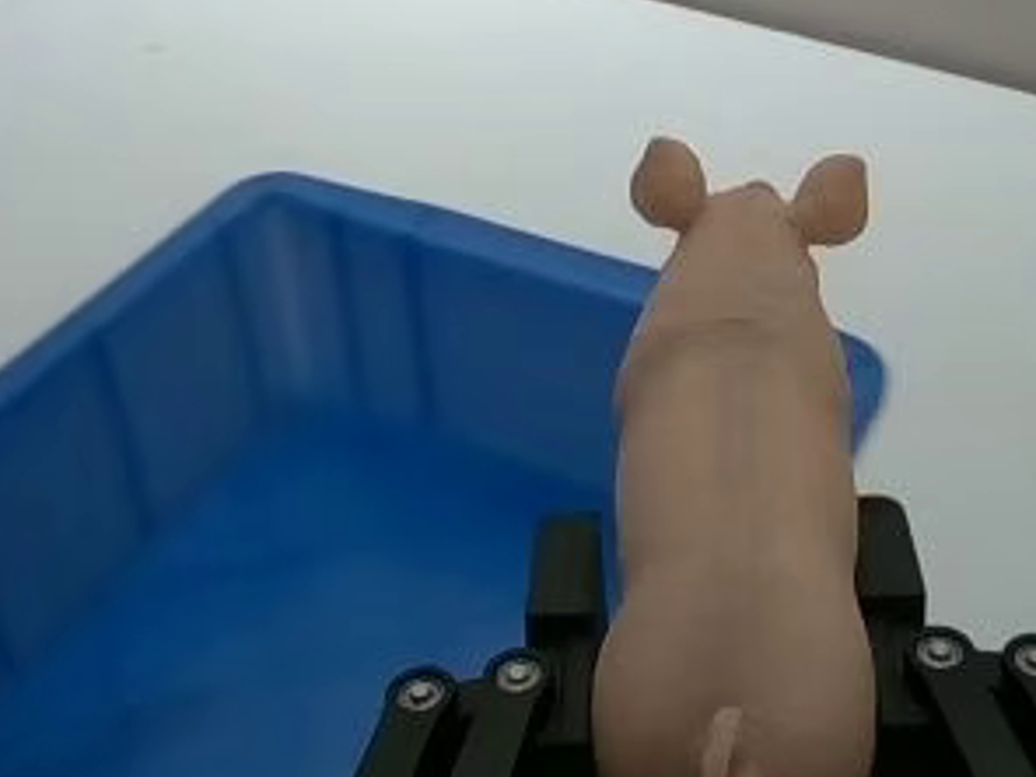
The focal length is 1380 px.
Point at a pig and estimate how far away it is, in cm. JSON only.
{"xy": [726, 477], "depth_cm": 14.9}
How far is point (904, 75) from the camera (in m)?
0.55
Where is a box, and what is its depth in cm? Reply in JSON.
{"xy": [439, 264], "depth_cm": 34.7}
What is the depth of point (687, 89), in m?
0.54
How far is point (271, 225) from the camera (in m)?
0.36
